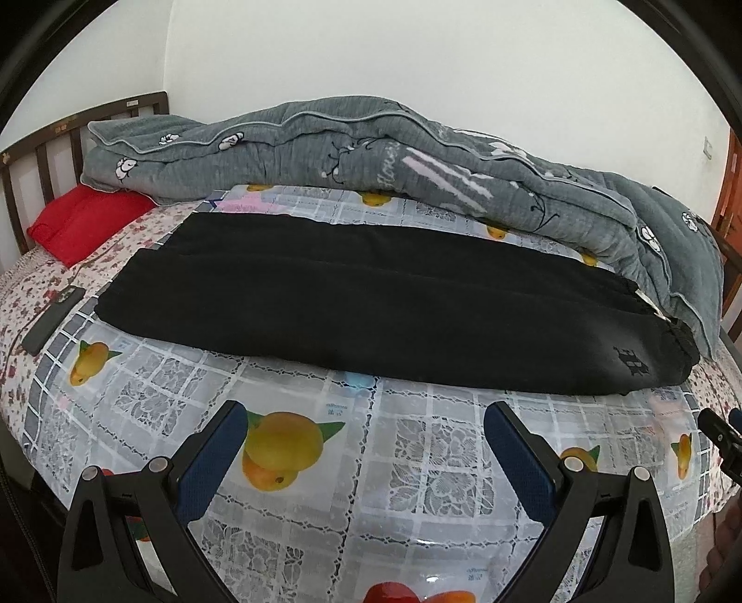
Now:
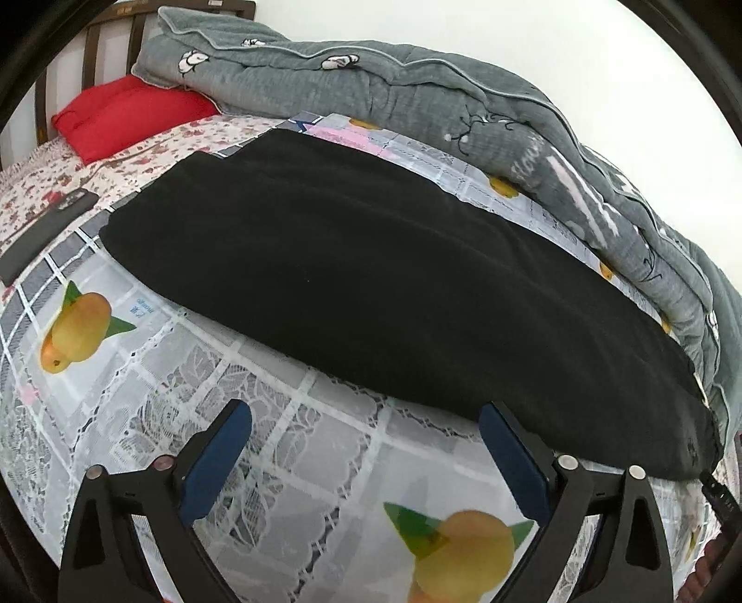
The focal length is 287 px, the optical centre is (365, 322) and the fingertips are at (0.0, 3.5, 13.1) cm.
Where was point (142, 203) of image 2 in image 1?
[114, 288]
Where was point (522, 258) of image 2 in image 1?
[379, 253]
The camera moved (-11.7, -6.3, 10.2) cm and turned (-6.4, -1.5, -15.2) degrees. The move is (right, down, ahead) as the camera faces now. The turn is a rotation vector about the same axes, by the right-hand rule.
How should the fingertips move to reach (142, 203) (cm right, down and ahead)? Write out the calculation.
Match in image 1: (114, 288)
Lens distortion: too large to triangulate
Depth by eye ≈ 14.3 cm
Right of the camera ≈ -15.7 cm
Down from the camera ≈ -8.4 cm
From the fingertips = (right, down, depth) - fingertips = (-15.7, -8.4, 14.3) - (0.0, 3.5, 13.1) = (-15.7, -11.9, 1.2) cm
Between the fingers? no
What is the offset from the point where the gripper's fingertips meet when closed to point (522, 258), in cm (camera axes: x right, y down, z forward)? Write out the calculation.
Match in image 1: (379, 253)
Lens distortion: too large to triangulate
Depth by eye ≈ 28.1 cm
Right of the camera ≈ 17.5 cm
Down from the camera ≈ -7.2 cm
From the fingertips = (right, down, depth) - fingertips = (17.5, -7.2, 28.1) - (0.0, 3.5, 13.1) = (17.5, -10.7, 15.0) cm
Between the fingers? no
